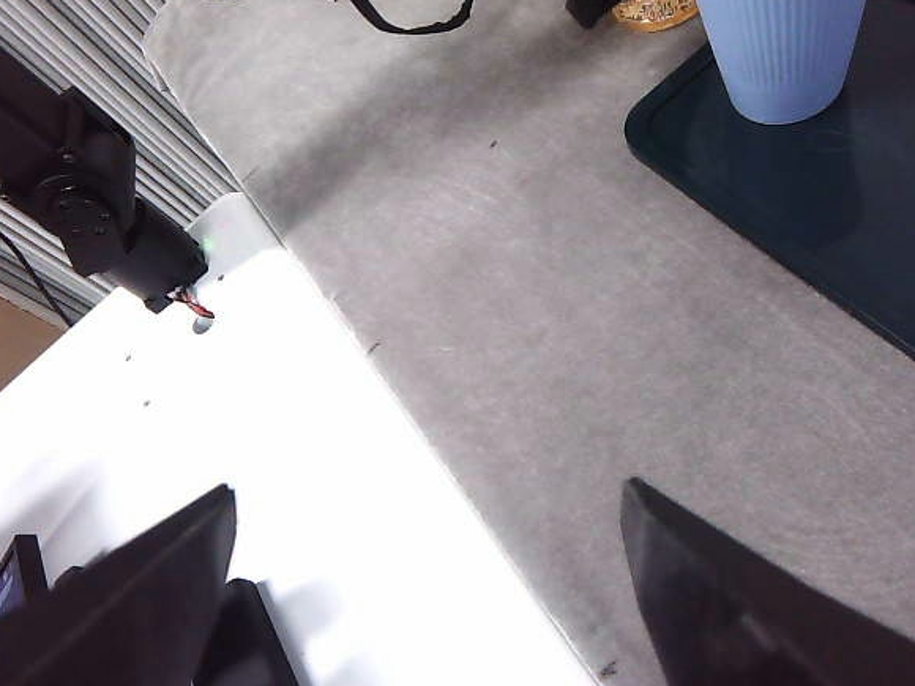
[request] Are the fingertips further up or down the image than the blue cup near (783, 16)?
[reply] The fingertips are further down in the image.
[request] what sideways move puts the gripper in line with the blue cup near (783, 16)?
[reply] About 152 mm to the right.
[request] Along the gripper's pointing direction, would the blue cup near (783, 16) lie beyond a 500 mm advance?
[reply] Nope
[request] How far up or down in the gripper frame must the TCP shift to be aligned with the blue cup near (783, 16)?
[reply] 88 mm up relative to the gripper axis.
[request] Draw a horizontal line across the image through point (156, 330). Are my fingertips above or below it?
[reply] In the image, the fingertips are below point (156, 330).
